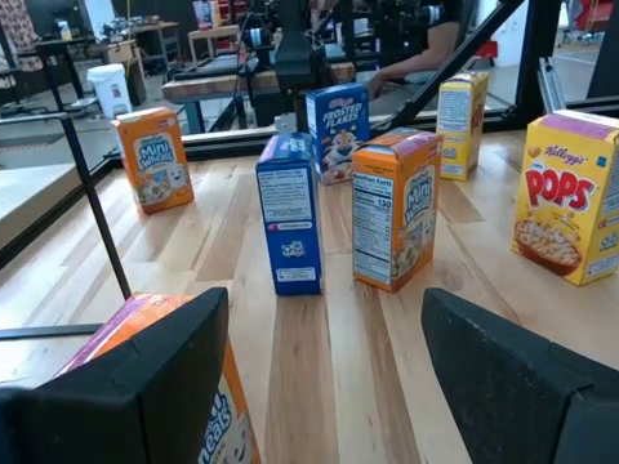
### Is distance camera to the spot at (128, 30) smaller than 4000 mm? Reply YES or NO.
NO

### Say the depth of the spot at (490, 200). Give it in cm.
I'd estimate 50.1 cm.

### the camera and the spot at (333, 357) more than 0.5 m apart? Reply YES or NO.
NO

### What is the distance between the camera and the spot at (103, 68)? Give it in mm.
The depth is 4996 mm.

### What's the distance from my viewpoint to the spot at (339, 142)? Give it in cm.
Maybe 56.7 cm.

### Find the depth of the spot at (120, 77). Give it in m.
5.095 m, roughly.

